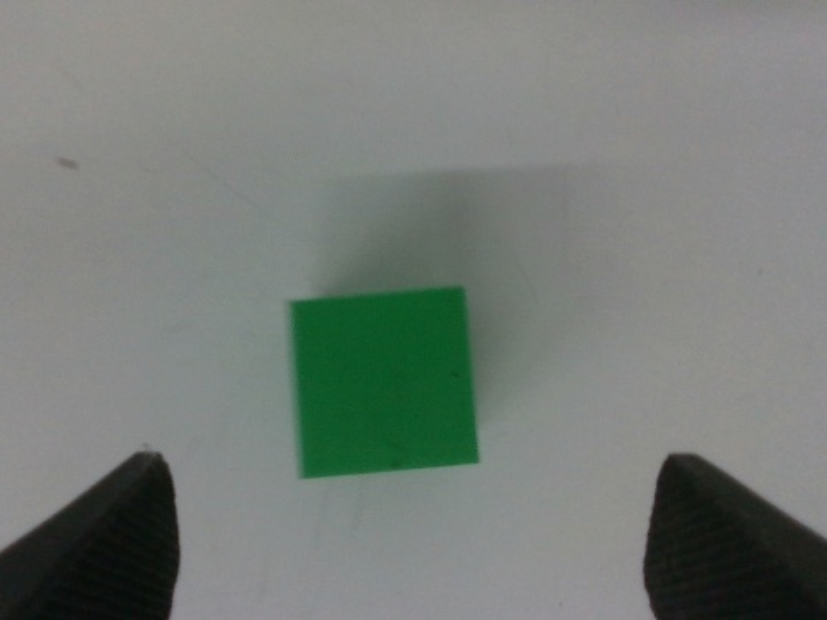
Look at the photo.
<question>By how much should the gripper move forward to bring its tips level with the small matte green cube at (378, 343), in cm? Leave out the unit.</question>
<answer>10.3</answer>
